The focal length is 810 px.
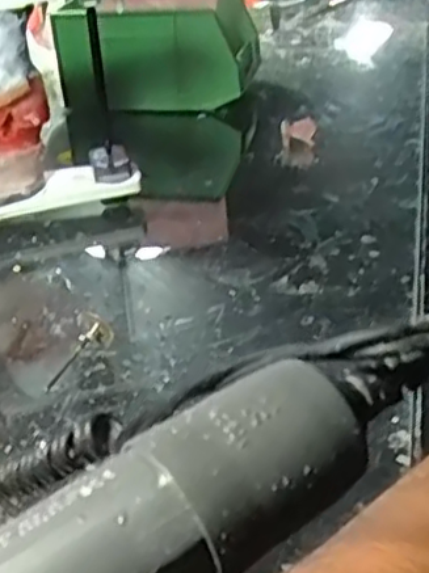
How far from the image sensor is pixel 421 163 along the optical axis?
1.986 feet

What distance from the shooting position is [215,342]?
1.384 ft

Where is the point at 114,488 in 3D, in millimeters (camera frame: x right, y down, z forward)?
(-15, 31, 125)

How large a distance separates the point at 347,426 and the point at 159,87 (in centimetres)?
62.8

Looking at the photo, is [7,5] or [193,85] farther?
[193,85]

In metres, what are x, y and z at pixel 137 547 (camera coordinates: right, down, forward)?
(-0.011, 0.039, 0.119)

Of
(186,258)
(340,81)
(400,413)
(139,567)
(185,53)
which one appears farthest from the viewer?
(340,81)

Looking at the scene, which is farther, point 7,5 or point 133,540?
point 7,5

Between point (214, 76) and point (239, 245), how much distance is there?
259 millimetres

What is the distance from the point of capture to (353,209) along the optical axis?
21.41 inches

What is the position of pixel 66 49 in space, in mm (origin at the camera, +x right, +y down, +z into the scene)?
(-128, -205, 705)

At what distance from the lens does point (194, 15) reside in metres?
0.69

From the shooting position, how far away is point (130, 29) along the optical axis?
710 millimetres

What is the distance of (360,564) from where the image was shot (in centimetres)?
20.1

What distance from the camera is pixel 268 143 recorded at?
64.4 centimetres

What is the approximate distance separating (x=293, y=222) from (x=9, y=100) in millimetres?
194

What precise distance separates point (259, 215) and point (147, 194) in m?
0.25

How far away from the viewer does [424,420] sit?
36.4 centimetres

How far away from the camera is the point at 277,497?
5.06 inches

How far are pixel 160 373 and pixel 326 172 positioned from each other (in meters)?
0.26

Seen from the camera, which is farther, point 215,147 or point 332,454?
point 215,147

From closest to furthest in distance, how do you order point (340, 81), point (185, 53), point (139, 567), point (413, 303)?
point (139, 567) → point (413, 303) → point (185, 53) → point (340, 81)

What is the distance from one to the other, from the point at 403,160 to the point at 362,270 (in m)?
0.17
